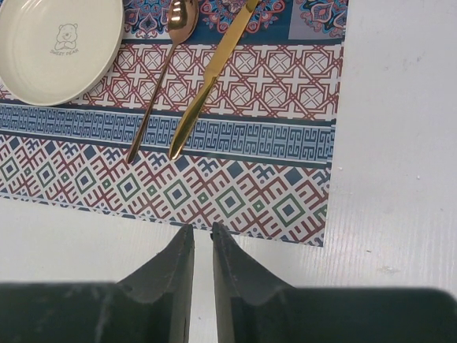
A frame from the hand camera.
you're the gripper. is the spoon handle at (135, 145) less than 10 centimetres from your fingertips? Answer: No
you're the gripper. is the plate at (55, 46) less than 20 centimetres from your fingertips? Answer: No
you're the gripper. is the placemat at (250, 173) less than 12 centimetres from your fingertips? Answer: No
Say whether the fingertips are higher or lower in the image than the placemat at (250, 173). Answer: Lower
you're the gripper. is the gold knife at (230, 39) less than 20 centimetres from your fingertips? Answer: No
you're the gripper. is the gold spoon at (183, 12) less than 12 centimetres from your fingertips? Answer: No
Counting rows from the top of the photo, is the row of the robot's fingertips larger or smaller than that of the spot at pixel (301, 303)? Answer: Smaller
